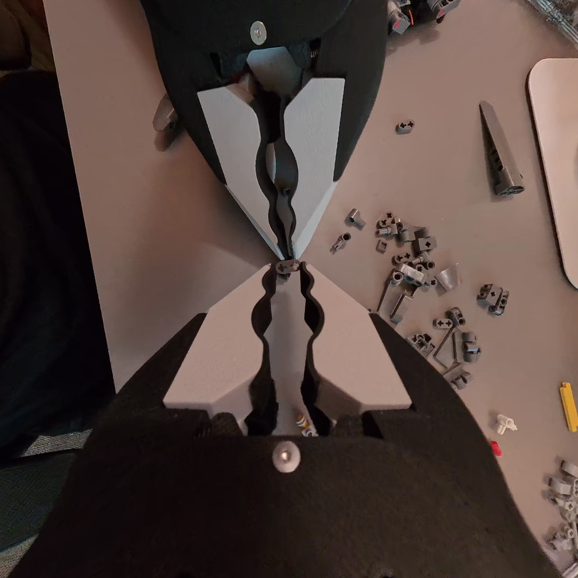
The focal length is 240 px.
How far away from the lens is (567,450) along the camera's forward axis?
0.721ft

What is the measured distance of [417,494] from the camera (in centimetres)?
4.5

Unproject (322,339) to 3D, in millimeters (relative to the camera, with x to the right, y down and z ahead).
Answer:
(11, 17, 83)

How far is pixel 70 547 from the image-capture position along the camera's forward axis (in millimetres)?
38

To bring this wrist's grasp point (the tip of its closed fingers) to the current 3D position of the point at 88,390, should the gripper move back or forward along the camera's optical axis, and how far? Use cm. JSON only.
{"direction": "forward", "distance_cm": 12.9}

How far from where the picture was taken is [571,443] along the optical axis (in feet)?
0.72

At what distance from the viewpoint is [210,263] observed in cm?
17.2

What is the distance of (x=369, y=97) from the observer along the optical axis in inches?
3.88

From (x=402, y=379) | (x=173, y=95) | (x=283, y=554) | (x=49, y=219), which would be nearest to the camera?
(x=283, y=554)

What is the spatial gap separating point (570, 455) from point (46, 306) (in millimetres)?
458

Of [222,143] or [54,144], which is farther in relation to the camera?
[54,144]

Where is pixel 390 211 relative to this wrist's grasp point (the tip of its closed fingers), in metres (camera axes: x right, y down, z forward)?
(0.081, -0.047, 0.042)

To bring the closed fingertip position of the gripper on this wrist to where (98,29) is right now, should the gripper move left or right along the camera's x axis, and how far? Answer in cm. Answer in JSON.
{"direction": "left", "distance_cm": 13.0}

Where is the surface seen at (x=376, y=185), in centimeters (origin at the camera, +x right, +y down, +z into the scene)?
(7.2, -8.5, 19.8)

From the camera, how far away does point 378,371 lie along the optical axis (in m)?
0.07

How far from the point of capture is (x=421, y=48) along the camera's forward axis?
0.694 ft

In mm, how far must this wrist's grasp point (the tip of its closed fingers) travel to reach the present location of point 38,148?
227

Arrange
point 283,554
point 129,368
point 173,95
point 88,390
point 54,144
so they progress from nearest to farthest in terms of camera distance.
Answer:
point 283,554
point 173,95
point 129,368
point 54,144
point 88,390

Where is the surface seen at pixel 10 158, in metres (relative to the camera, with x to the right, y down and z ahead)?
(-0.198, -0.093, 0.172)

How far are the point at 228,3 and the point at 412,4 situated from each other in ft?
0.72

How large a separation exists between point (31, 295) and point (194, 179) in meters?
0.14

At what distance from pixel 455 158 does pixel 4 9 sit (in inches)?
21.50

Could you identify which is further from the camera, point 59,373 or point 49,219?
point 59,373

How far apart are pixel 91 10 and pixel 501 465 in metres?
0.47

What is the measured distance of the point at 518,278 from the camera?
21.9 cm

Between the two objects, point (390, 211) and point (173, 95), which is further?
point (390, 211)
